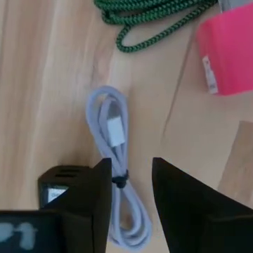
[request] Is the pink block at [244, 48] right of the gripper or left of it?
[reply] Right.
[request] In this picture, how far from the camera is the pink block at [244, 48]?
[reply] About 4.1 inches.
[request] How far above or below the gripper's pointing line is the pink block at [244, 48] in the wrist camera image?
[reply] Up 2.2 inches.
